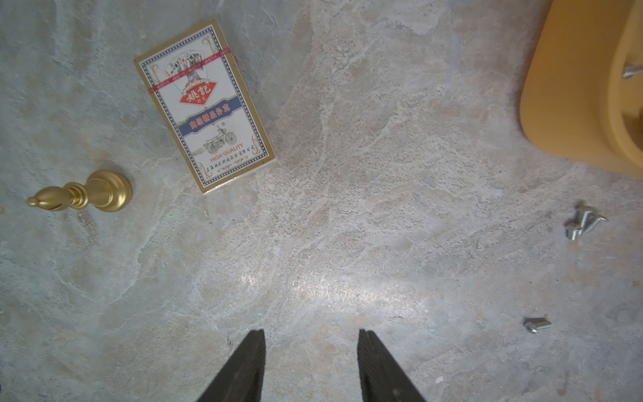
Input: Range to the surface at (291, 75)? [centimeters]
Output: Around 16.1 centimeters.
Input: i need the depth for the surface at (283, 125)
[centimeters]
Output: Around 16.7 centimeters.
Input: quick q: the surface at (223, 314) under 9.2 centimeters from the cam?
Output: No.
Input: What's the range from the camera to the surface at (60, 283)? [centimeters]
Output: Around 18.3 centimeters.
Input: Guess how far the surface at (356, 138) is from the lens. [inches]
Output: Around 6.8 inches.
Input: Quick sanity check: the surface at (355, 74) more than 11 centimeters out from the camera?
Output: Yes.
